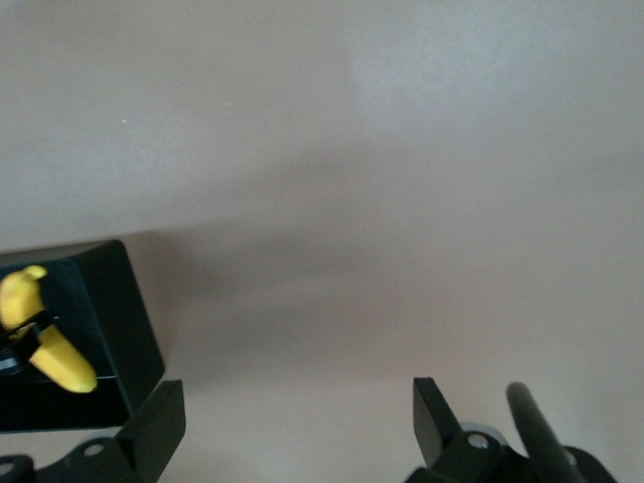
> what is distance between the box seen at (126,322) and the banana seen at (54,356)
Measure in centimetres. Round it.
approx. 9 centimeters
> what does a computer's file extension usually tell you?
it usually tells you what type of file it is, like .txt for plain text.
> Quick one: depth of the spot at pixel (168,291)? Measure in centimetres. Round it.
approx. 55 centimeters
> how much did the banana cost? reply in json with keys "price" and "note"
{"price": null, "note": "can't tell the price from a photo"}
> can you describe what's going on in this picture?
a black open box sits at the left edge on a plain greyish surface, with a yellow banana and a small dark object in it. two black gripper fingers poke in from the bottom, and most of the surface is empty apart from some soft shadows.
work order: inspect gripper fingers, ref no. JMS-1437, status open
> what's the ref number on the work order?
JMS-1437
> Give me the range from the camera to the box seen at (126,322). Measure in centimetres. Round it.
approx. 50 centimeters
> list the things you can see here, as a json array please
["black box", "yellow banana", "small dark object on the banana", "black gripper fingers", "greyish surface"]
